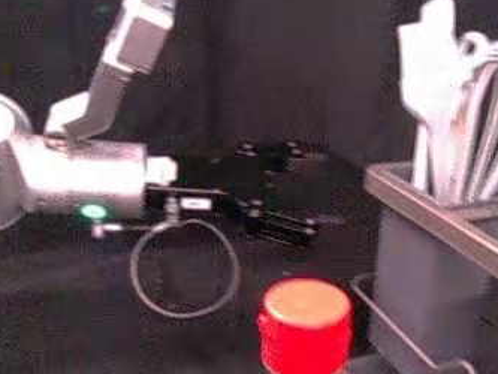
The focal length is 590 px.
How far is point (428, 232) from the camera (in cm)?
31.9
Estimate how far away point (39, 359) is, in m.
0.425
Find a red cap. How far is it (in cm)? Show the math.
Location: (307, 311)
Endpoints: (260, 329), (350, 329)
Span in pixels = 350 - 260 = 90 px
Real span ≈ 2.9 cm
Distance = focal length · real span / span in pixels = 590 · 2.9 / 90 = 19.0 cm
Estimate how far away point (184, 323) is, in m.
0.473
